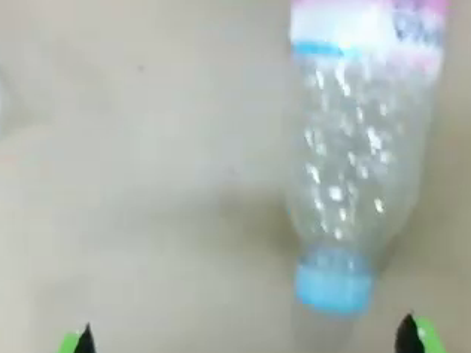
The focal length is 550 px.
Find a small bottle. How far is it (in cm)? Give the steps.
Location: (361, 125)
Edge pixels: (294, 91), (436, 93)
Span in the image = √((436 - 294)² + (93 - 91)²) = 142 px
True span ≈ 5.3 cm
Distance from the camera = focal length × true span / span in the image = 550 × 5.3 / 142 = 20.5 cm
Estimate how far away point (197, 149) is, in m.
0.240
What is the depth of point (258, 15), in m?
0.222
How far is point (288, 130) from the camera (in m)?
0.230
